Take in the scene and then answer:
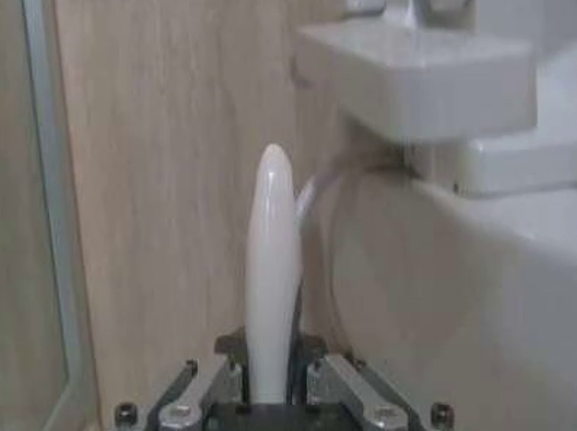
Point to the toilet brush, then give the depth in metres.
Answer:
[272,270], 0.184 metres

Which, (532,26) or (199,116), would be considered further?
(199,116)

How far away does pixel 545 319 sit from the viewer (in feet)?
0.863

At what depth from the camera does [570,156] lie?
33.8 centimetres

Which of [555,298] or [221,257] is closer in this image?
[555,298]

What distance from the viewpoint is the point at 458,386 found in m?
0.345

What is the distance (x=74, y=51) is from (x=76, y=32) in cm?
1.8

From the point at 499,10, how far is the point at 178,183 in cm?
44.9

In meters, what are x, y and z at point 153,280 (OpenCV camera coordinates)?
(-0.201, 0.072, 0.677)

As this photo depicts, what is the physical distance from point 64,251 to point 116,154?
11.1cm

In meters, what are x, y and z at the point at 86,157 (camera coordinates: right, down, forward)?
(-0.253, -0.054, 0.563)

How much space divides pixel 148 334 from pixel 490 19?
53.5cm

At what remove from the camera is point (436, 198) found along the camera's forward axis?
35.8 cm

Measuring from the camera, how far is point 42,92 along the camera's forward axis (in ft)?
1.814

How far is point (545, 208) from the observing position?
0.302 m

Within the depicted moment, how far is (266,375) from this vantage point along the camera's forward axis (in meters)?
0.176

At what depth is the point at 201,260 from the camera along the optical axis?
692 millimetres

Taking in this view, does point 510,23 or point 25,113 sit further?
point 25,113
